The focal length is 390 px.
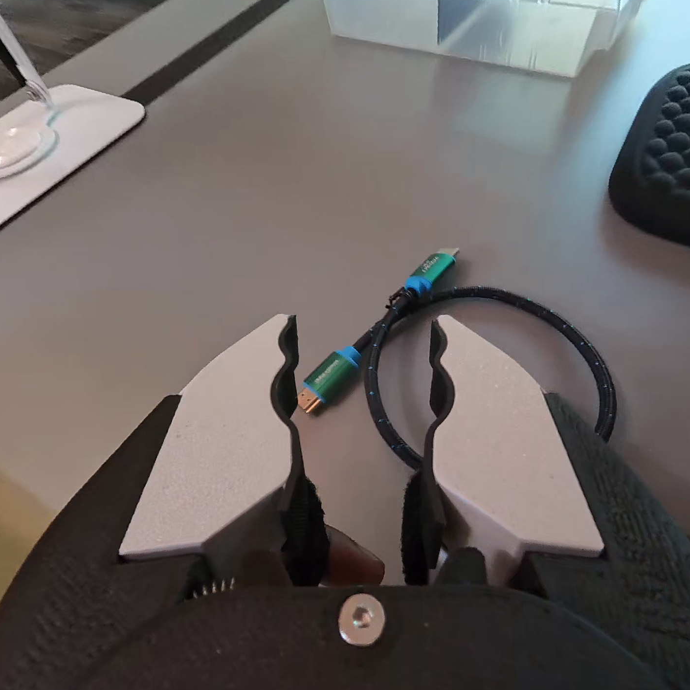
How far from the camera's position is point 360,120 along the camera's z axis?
348 mm

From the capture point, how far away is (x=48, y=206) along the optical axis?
1.164 feet

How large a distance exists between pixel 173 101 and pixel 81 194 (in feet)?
0.470

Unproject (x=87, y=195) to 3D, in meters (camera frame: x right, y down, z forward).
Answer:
(-0.219, -0.129, 0.353)

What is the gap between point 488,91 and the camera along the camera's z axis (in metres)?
0.339

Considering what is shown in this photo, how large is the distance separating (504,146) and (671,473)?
0.818ft

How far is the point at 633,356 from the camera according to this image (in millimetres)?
197

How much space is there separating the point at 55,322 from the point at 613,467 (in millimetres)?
325

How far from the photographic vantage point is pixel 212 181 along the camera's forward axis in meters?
0.335

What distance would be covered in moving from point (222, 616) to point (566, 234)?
273 millimetres

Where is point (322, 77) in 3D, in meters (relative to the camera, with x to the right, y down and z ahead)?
(-0.020, -0.266, 0.395)

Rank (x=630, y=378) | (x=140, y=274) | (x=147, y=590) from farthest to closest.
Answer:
(x=140, y=274)
(x=630, y=378)
(x=147, y=590)

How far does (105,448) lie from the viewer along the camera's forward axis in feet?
0.735

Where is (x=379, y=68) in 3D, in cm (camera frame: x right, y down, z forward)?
(3.6, -27.2, 38.8)

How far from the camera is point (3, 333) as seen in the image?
0.284 metres

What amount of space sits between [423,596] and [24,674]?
0.050m

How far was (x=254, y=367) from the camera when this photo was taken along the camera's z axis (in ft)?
0.335

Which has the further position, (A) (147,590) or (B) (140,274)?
(B) (140,274)

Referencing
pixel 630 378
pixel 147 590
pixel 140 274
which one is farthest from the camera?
pixel 140 274

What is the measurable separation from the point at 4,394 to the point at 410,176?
0.308 metres

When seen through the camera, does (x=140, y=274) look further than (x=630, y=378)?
Yes

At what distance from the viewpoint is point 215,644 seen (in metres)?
0.048
